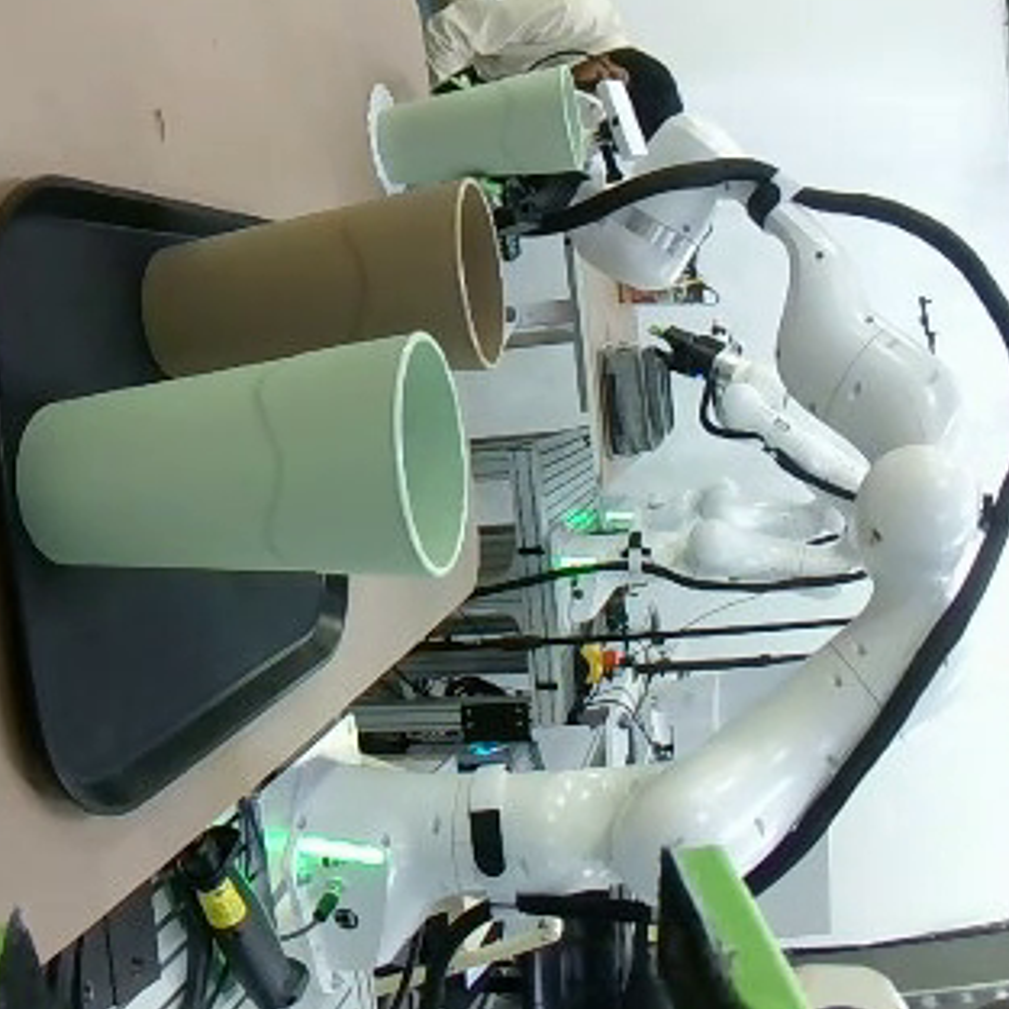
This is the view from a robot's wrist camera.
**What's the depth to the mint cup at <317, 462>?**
Roughly 38.4 cm

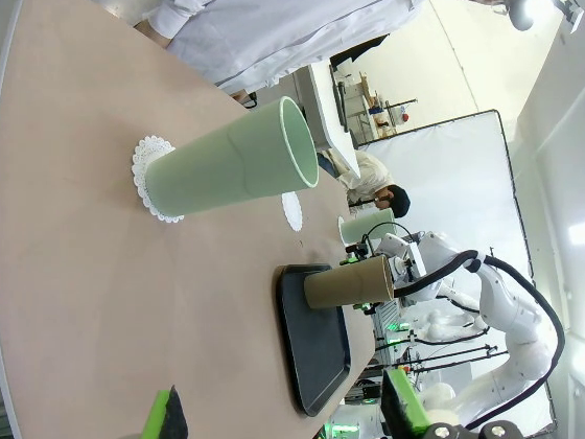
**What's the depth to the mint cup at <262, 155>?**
Roughly 30.6 cm

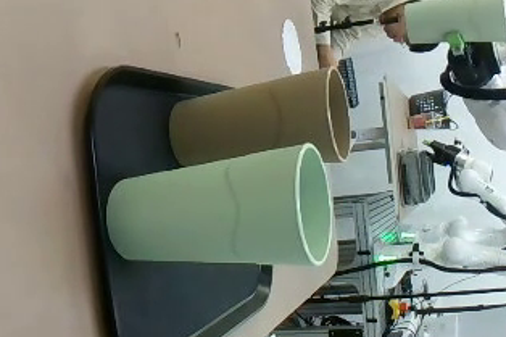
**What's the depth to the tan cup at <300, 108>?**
Roughly 48.4 cm

